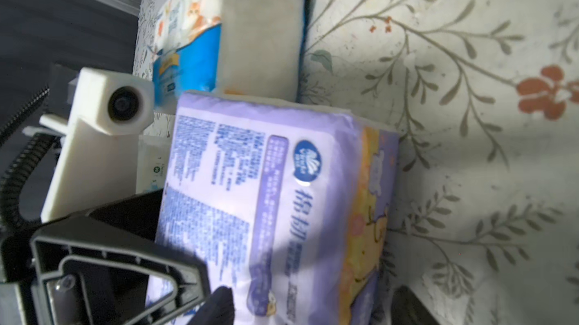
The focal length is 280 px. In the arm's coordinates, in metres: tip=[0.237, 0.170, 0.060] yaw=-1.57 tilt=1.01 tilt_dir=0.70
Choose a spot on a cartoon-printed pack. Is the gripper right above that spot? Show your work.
Cartoon-printed pack: at (282, 173)
Going straight down, the gripper lands at: (317, 302)
Gap right in the image ~ -0.007 m
Gap up in the image ~ 0.041 m
Image right, in the arm's axes = (cos(yaw), sin(yaw)) = (cos(-1.57), sin(-1.57)) = (0.001, -1.000)
Image up, in the arm's axes = (-sin(yaw), cos(yaw)) = (1.000, 0.001)
Move = gap right * image right + gap up * image up = -0.007 * (0.001, -1.000) + 0.041 * (1.000, 0.001) = (0.041, 0.007) m
New position = tip + move = (0.237, 0.170) + (0.041, 0.007) = (0.278, 0.177) m
Length of the move = sqrt(0.041**2 + 0.007**2) = 0.042 m
Lined up (within 0.02 m)? 0.042 >= 0.02, so no
